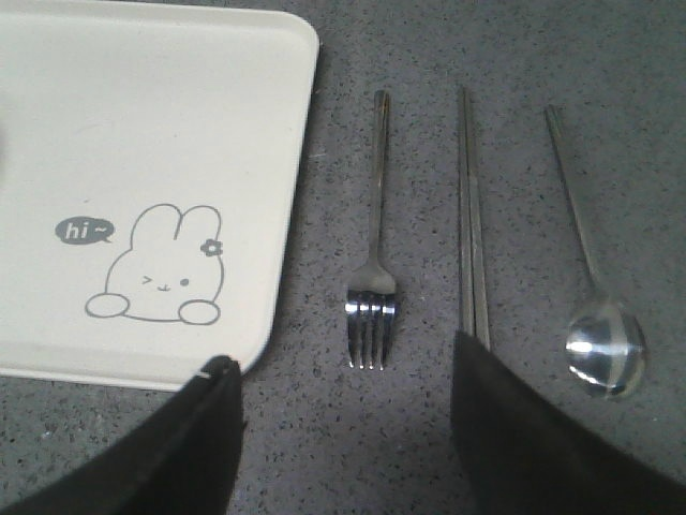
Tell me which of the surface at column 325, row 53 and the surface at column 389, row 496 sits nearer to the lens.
surface at column 389, row 496
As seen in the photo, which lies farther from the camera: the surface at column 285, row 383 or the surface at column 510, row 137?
surface at column 510, row 137
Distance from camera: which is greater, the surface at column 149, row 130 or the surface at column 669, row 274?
surface at column 149, row 130
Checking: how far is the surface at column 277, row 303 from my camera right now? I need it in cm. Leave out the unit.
27
